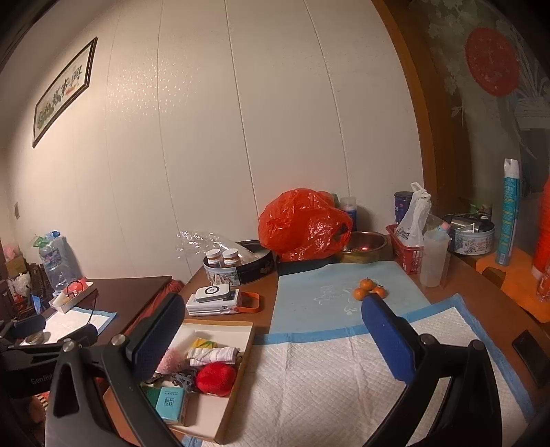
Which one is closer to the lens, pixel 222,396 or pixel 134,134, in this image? pixel 222,396
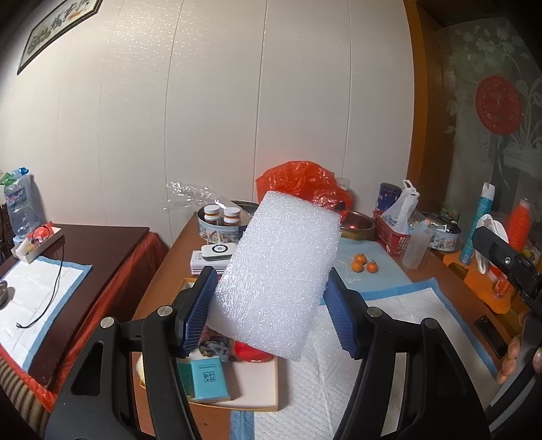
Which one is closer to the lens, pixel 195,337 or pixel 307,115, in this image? pixel 195,337
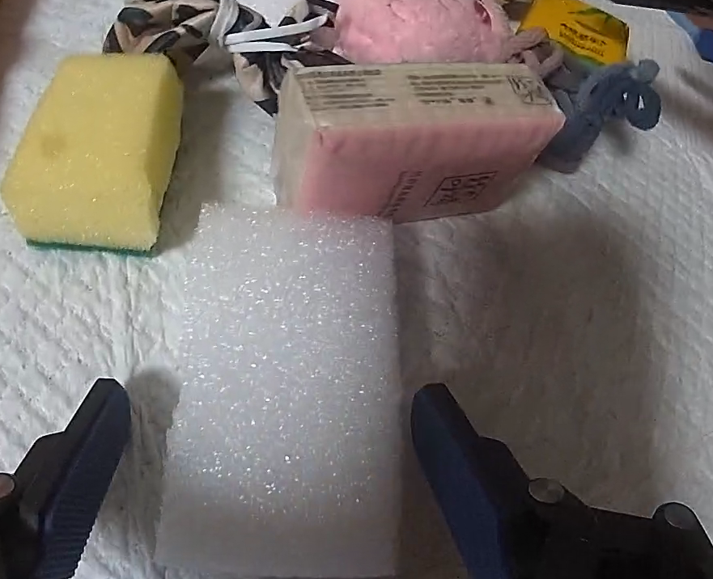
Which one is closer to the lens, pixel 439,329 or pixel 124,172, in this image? pixel 124,172
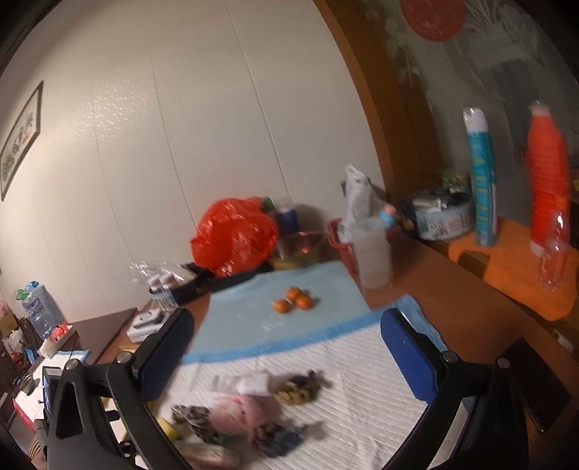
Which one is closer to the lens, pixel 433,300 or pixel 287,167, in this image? pixel 433,300
